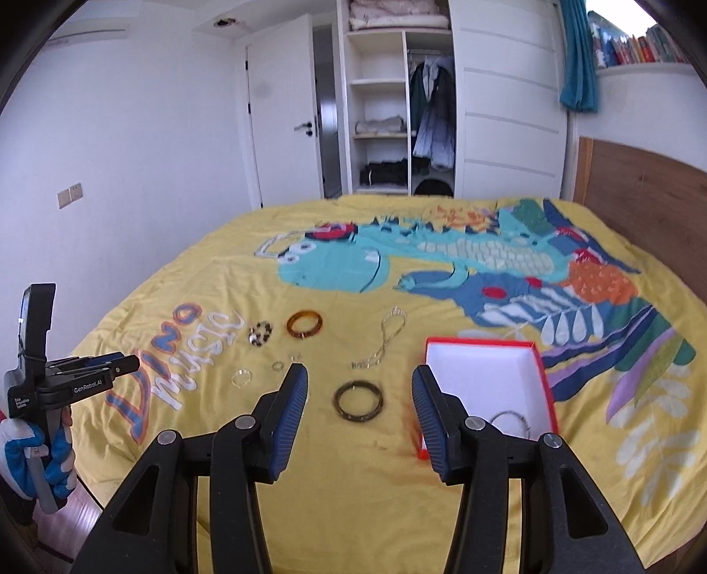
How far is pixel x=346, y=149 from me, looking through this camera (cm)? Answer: 147.1 cm, roughly.
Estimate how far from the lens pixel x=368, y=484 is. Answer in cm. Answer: 28.8 cm or so.
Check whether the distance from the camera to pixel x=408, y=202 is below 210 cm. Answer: Yes
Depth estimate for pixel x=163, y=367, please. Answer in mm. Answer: Roughly 438 mm from the viewpoint.
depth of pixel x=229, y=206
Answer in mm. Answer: Maybe 2124 mm.
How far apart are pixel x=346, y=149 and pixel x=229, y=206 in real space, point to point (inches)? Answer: 49.4 in or so.
